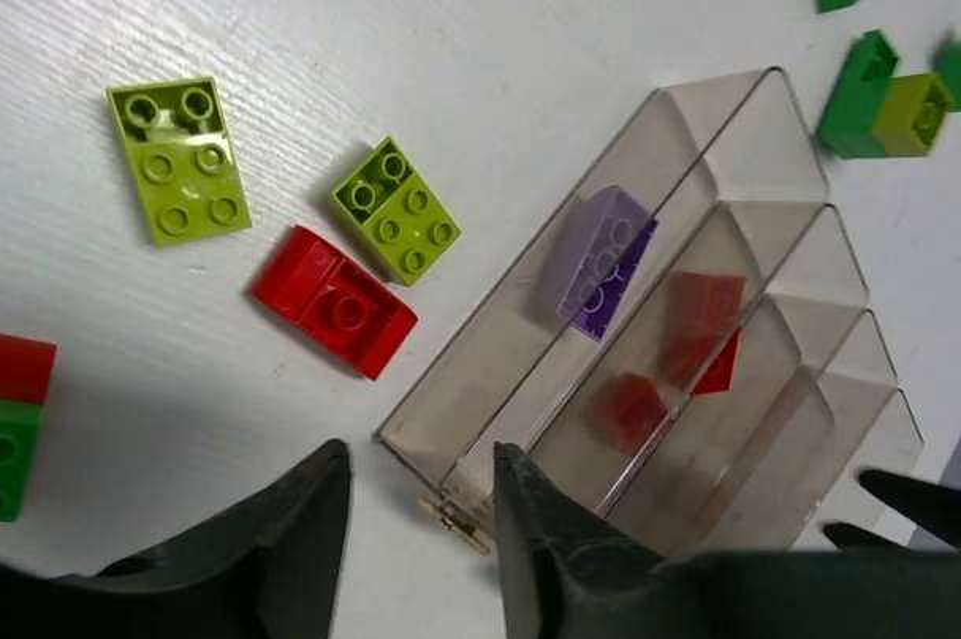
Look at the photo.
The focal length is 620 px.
Question: If the green brick near (x=171, y=122) is handed over to where the purple lego near (x=600, y=253) sits, which way does it travel in the image, right or left?
Answer: right

Question: Of the green brick near (x=171, y=122) or the purple lego near (x=600, y=253), which would a left-moving sweep hit last?
Answer: the green brick

Question: With only the camera's flash as light, would the purple lego near (x=600, y=253) receive less flash light than the green brick near (x=171, y=122)?
Answer: yes

Question: If this image loads line by line from the top down, which of the green brick near (x=171, y=122) or the purple lego near (x=600, y=253) appears on screen first?
Answer: the green brick

Question: With depth measured from the camera, does `depth(the green brick near (x=171, y=122)) > depth(the purple lego near (x=600, y=253))` hold?
Answer: no

